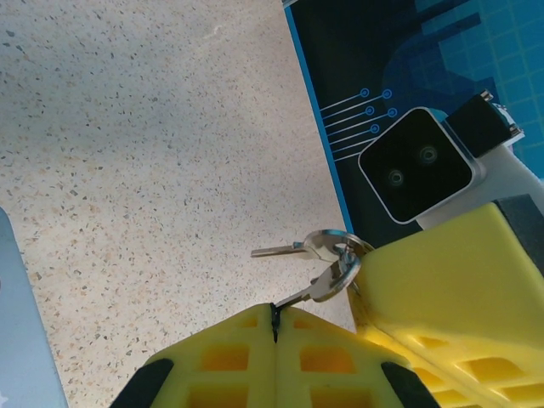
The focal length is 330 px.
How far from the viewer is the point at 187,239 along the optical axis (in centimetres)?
29.1

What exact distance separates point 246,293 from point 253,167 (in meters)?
0.154

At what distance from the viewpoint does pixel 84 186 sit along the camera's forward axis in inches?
8.81

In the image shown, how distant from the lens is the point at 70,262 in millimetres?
205

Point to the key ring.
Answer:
[330, 238]

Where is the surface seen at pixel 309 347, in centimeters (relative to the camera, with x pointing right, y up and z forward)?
(0.8, -3.0, 6.9)

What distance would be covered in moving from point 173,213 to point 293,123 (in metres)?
0.320

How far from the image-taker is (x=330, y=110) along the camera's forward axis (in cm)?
68.7

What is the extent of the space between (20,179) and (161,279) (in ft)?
0.382

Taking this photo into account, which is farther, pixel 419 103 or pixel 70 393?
pixel 419 103

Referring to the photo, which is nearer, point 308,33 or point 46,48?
point 46,48

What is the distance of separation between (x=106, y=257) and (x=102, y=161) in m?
0.070

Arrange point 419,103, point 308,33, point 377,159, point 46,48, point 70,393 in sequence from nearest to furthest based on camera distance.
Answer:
1. point 377,159
2. point 70,393
3. point 46,48
4. point 419,103
5. point 308,33

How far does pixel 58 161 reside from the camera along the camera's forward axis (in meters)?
0.213

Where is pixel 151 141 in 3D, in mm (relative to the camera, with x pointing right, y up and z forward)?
(-103, 53, 283)

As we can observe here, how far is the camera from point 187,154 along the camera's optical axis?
316 millimetres

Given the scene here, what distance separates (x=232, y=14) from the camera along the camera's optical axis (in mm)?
456

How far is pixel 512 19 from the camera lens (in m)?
0.523
